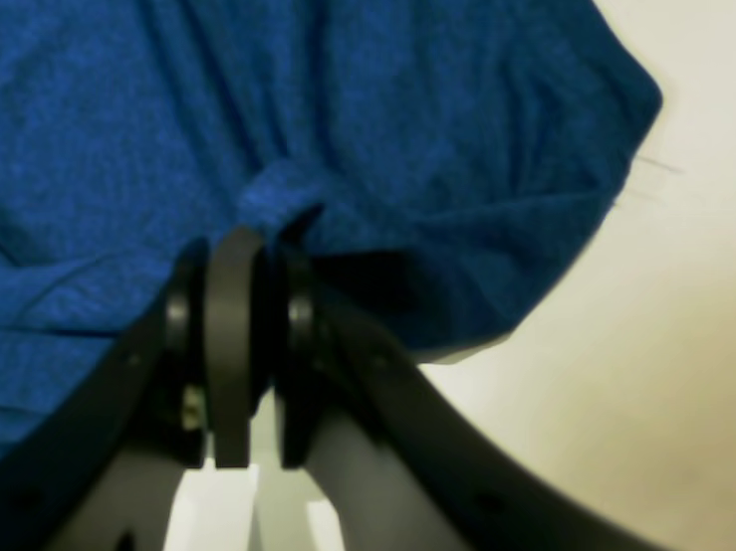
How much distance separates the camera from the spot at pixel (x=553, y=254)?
Looks like 0.148 meters.

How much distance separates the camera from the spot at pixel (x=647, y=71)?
Looks like 0.166 meters.

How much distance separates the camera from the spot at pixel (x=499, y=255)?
Looks like 0.147 meters.

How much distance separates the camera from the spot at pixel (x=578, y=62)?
Looks like 0.157 meters.

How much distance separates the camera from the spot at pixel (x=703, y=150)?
Looks like 0.162 meters.

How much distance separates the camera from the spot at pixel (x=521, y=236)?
Looks like 0.146 meters.

